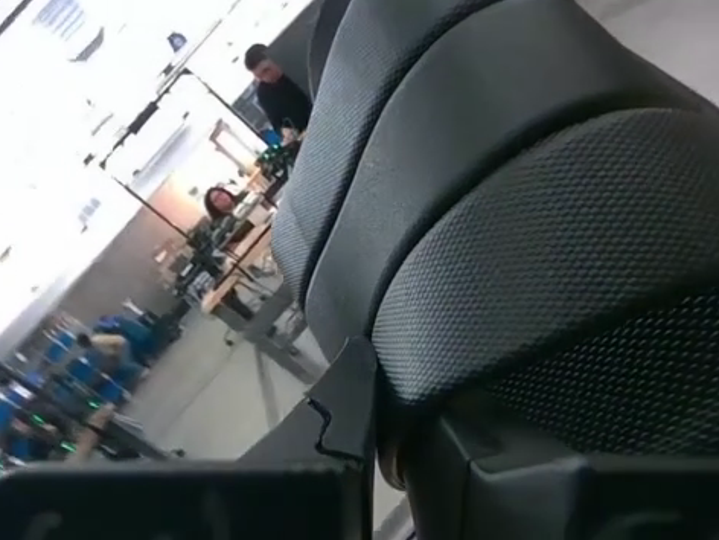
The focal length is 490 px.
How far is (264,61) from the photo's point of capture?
9.610 feet

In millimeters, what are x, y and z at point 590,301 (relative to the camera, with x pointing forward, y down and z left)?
(74, 5, -34)

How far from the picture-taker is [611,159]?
8.0 centimetres

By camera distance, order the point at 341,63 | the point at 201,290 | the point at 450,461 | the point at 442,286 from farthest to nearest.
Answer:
1. the point at 201,290
2. the point at 341,63
3. the point at 442,286
4. the point at 450,461

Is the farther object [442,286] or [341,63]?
[341,63]

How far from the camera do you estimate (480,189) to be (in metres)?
0.088

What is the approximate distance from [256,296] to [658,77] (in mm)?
3046

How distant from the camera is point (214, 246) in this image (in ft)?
9.871

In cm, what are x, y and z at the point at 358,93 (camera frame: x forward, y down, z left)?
(11.4, -4.1, 0.0)

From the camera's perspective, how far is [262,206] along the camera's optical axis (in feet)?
10.142

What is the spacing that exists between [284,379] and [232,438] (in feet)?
1.848

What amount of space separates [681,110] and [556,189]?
0.026 meters

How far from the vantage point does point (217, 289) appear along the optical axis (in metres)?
2.812

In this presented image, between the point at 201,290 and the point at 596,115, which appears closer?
the point at 596,115

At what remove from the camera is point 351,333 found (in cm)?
11.1

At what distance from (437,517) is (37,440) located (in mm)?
3829

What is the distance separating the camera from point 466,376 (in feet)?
0.260
